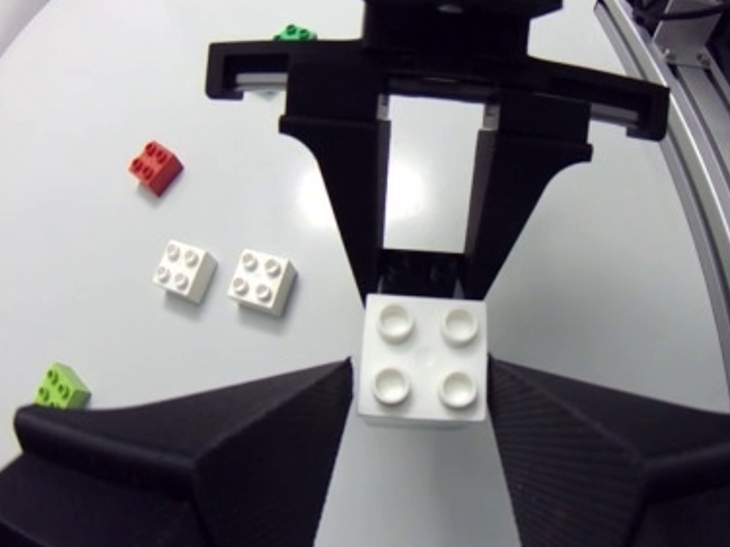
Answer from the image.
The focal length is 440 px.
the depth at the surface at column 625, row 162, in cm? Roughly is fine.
28 cm
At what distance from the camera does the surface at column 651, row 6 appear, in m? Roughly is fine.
0.26 m
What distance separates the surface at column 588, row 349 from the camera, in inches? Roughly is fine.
9 in
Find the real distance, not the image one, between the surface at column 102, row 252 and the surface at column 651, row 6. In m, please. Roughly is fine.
0.49 m
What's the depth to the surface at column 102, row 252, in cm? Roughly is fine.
30 cm
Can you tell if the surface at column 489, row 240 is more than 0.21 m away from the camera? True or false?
false
